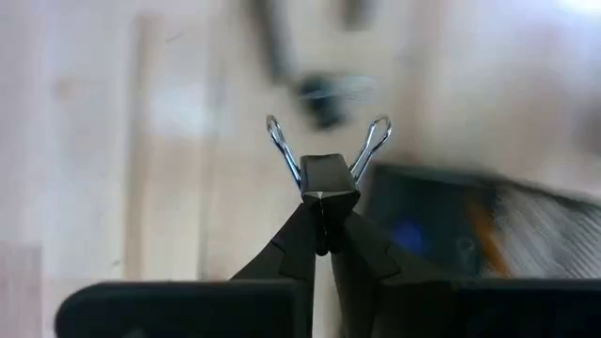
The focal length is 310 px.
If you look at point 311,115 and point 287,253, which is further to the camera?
point 311,115

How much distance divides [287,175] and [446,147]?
4.31 inches

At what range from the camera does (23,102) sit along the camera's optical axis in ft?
0.519

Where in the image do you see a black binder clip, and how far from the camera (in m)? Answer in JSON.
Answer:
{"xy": [327, 173], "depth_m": 0.098}

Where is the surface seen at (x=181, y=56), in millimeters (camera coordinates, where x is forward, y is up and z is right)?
(168, 62, -65)

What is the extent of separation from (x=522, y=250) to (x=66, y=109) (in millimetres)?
320

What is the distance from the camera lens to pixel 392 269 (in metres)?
0.064

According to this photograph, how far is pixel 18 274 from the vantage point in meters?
0.172

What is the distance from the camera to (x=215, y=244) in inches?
7.48

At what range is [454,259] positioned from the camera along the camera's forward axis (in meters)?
0.209

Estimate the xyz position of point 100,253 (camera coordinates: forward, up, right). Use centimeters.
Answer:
(17.9, -5.0, -11.8)

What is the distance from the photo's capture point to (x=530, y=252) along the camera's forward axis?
9.23 inches

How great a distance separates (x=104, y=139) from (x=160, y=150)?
3.0 centimetres

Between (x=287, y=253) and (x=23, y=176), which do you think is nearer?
(x=287, y=253)

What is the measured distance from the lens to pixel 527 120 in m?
0.214

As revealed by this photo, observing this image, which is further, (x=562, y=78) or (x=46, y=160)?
(x=562, y=78)

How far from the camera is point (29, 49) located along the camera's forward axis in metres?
0.155

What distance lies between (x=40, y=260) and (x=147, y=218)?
0.208 ft
